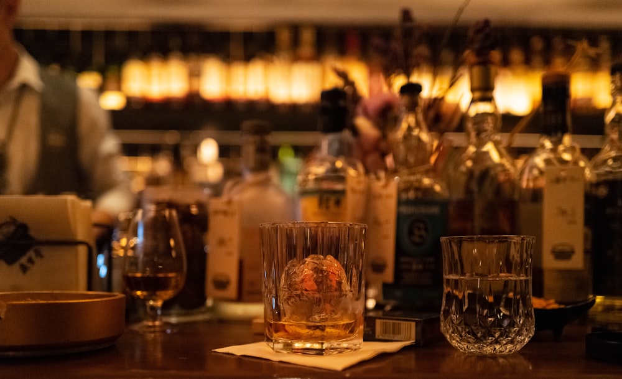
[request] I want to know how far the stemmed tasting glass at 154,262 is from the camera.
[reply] 938 mm
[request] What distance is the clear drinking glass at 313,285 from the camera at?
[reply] 747 mm
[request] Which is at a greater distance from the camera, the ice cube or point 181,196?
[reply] point 181,196
